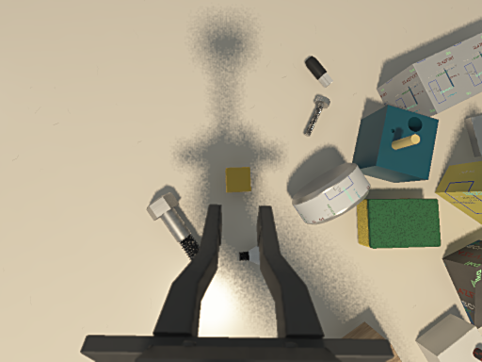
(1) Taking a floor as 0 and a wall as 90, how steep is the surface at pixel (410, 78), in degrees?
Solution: 90
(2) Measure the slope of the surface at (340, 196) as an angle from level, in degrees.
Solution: 11
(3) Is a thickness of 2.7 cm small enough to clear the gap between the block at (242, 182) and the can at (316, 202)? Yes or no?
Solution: yes
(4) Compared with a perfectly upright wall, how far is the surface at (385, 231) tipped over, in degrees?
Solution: 90
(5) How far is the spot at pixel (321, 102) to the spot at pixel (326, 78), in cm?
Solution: 3.5
